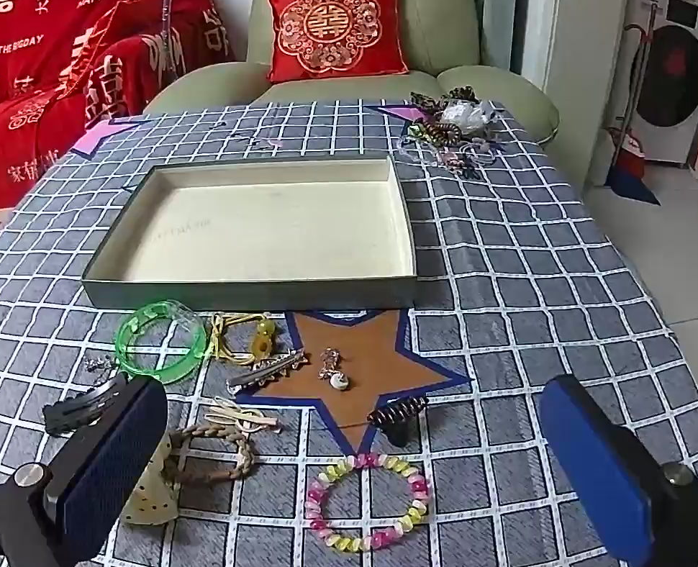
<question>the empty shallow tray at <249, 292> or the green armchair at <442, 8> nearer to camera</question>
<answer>Looks like the empty shallow tray.</answer>
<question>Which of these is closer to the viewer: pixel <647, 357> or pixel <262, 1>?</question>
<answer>Pixel <647, 357> is in front.</answer>
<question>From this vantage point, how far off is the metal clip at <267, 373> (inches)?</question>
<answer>Around 12.2 in.</answer>
